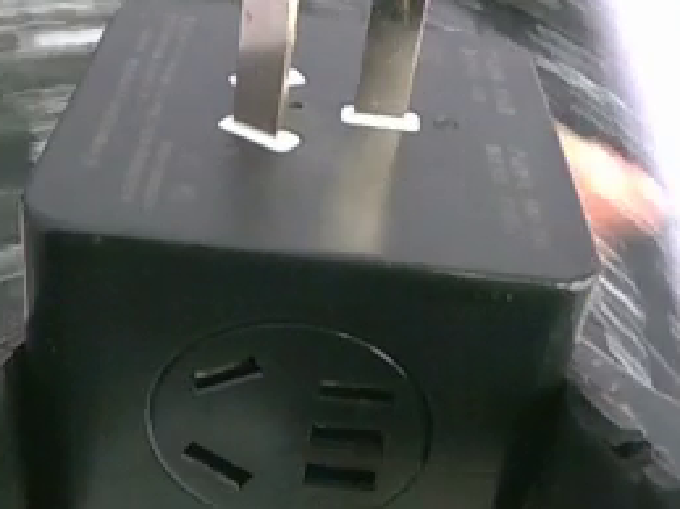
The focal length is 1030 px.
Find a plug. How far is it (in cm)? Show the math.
Position in the image: (311, 245)
Opposite edges: (27, 255), (582, 303)
Size in pixels = √((582 − 27)² + (303 − 255)²) = 557 px
Actual size ≈ 5.5 cm
Distance = focal length × actual size / size in pixels = 1030 × 5.5 / 557 = 10.2 cm
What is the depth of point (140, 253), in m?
0.099
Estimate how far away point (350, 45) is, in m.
0.133
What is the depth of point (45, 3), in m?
0.476
